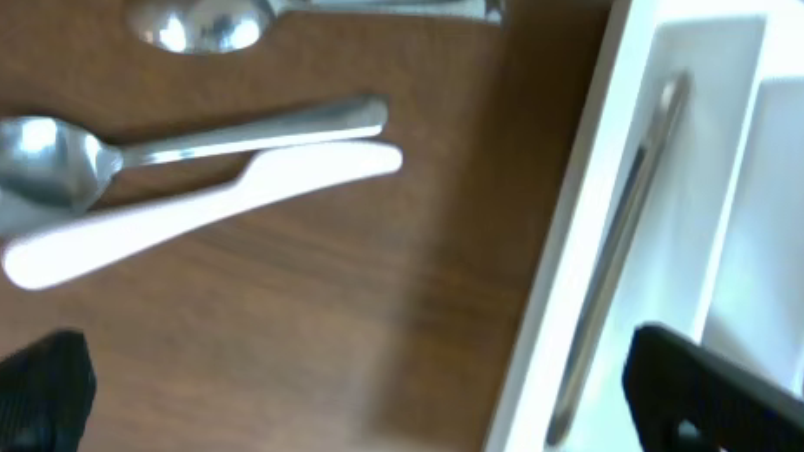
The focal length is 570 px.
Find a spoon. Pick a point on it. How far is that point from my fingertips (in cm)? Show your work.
Where the fingertips would meet: pixel (357, 357), depth ≈ 9.5 cm
Spoon: pixel (205, 6), depth ≈ 24.6 cm
Ahead = object depth − fingertip depth = 24.6 − 9.5 = 15.1 cm
Right of the fingertips ≈ -6.8 cm
Down from the fingertips ≈ -10.0 cm
Distance = √(ahead² + right² + down²) = √(15.1² + (-6.8)² + (-10.0)²) = 19.3 cm
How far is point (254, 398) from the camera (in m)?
0.250
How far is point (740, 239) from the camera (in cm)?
34.8
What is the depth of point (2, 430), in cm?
7.2
